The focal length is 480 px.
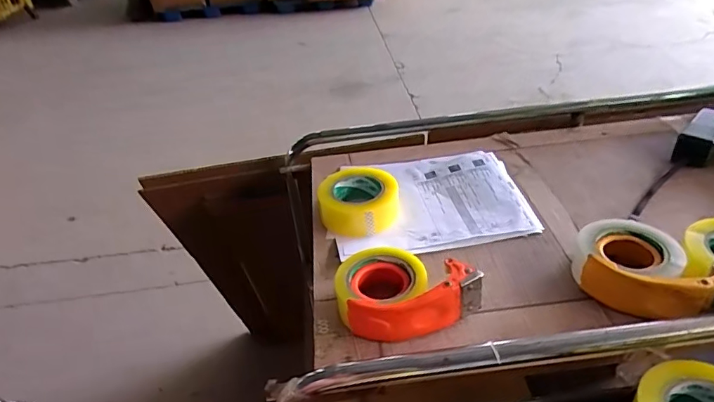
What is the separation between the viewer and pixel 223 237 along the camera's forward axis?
3.757 ft

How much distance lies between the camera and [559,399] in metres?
0.52

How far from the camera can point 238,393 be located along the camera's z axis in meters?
1.56

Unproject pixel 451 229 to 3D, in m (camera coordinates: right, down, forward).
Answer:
(0.139, 0.042, 0.700)

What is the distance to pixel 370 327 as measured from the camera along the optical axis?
0.53m

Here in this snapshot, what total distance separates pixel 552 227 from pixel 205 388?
1315 mm

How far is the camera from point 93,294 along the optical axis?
6.191ft

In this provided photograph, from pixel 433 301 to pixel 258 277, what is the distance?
88.8 centimetres

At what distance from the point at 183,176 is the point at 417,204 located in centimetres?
50.7

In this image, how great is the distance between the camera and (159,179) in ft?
3.21

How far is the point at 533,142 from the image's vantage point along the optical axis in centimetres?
91.7

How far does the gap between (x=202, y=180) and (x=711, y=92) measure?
1026 millimetres

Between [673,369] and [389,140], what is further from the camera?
[389,140]

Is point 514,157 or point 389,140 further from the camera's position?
point 389,140

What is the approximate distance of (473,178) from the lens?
2.604 ft

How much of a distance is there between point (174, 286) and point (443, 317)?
1615 millimetres

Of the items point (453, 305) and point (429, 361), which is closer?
point (429, 361)

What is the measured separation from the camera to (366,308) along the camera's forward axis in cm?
52.2

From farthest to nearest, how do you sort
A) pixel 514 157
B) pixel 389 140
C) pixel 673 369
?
pixel 389 140
pixel 514 157
pixel 673 369

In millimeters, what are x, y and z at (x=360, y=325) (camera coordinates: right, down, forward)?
(4, 141, 539)

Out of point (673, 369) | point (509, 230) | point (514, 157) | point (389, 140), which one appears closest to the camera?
point (673, 369)

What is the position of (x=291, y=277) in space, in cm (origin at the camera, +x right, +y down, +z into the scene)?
(-18.6, 22.0, 135.9)

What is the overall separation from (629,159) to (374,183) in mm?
436
